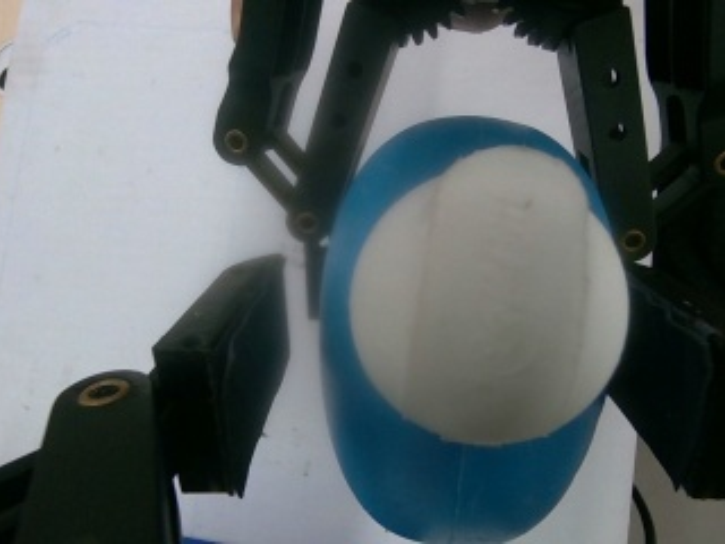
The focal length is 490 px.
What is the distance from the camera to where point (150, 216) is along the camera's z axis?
0.380 meters

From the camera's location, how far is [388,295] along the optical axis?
6.5cm

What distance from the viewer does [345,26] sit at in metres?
0.093

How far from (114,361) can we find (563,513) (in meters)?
0.336

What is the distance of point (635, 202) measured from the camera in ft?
0.320

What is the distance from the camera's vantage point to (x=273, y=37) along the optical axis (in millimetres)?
95

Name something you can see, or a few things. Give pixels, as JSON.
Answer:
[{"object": "cap", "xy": [488, 311]}]

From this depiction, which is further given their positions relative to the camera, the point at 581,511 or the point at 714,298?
the point at 714,298

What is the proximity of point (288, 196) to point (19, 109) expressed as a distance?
0.404 metres

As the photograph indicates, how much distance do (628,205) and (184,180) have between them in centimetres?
34.3

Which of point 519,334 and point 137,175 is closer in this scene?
point 519,334

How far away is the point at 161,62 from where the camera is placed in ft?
1.283

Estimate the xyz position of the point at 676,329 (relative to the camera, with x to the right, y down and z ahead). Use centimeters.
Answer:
(4.8, 0.9, 7.2)

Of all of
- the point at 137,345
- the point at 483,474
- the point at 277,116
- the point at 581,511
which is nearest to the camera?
the point at 483,474

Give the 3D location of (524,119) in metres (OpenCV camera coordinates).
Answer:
(0.118, -0.111, 0.351)

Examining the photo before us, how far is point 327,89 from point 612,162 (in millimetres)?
58

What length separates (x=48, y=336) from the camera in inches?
15.01

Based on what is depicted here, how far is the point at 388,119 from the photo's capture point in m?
0.364
